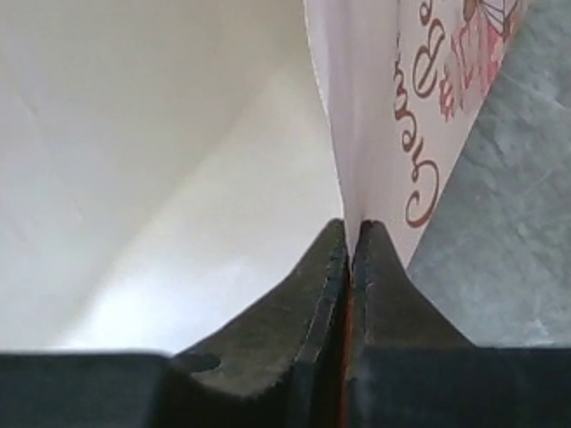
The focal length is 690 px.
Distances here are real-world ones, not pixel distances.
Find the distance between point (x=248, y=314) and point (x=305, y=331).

Approx. 11mm

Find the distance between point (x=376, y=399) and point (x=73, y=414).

Approx. 14mm

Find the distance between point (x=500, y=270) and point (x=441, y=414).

Approx. 428mm

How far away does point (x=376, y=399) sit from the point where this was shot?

Approx. 33mm

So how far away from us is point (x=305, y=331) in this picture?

Approx. 87mm

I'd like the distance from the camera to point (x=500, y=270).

Approx. 438mm

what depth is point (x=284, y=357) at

Approx. 78mm

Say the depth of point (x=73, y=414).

Approx. 35mm

